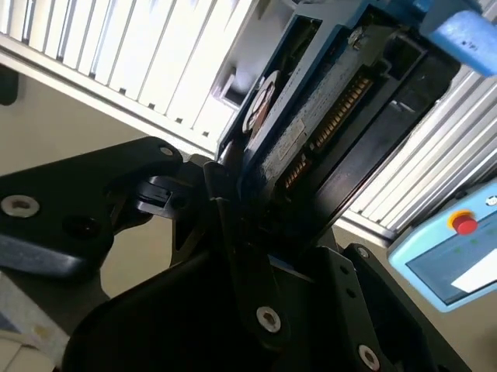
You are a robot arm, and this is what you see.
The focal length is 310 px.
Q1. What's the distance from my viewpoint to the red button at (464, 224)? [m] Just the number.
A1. 0.437

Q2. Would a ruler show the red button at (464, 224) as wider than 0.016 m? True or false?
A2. True

